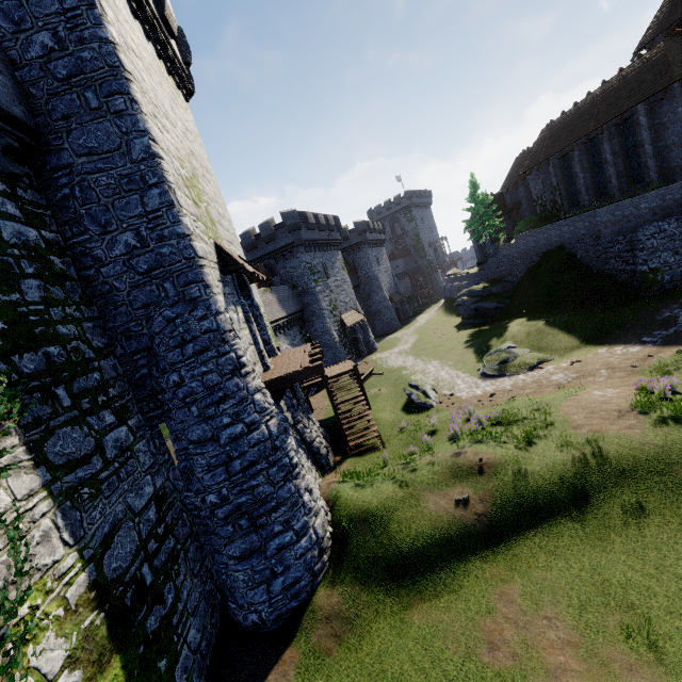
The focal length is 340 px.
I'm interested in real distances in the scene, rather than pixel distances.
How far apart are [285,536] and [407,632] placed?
375cm

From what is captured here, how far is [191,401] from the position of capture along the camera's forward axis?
9.09 m

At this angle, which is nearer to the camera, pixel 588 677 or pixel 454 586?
pixel 588 677

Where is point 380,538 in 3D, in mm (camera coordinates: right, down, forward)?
(1190, 5887, 10156)

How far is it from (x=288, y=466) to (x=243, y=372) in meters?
2.97

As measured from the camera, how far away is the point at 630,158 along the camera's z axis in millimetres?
25891

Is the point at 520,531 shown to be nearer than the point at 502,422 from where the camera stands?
Yes

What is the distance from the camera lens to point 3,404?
546cm

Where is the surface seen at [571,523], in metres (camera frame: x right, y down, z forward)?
(6.39, 5.06, 9.45)

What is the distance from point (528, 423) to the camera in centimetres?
1381

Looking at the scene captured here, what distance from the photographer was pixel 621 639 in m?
6.79

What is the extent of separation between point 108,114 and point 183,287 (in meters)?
4.59

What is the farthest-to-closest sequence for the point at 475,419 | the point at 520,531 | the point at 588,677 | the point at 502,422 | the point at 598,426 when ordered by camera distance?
1. the point at 475,419
2. the point at 502,422
3. the point at 598,426
4. the point at 520,531
5. the point at 588,677

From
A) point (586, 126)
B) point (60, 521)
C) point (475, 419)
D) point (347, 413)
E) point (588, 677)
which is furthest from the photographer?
point (586, 126)

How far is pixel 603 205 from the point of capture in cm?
2667

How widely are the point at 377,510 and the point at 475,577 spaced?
10.2ft

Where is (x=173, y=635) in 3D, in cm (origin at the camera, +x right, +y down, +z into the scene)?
(-378, 664, 769)

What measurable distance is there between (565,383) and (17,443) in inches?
822

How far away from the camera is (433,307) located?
6022cm

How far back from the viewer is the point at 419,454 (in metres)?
14.6

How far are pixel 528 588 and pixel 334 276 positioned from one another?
1324 inches

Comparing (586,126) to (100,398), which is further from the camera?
(586,126)

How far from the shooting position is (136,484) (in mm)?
8258
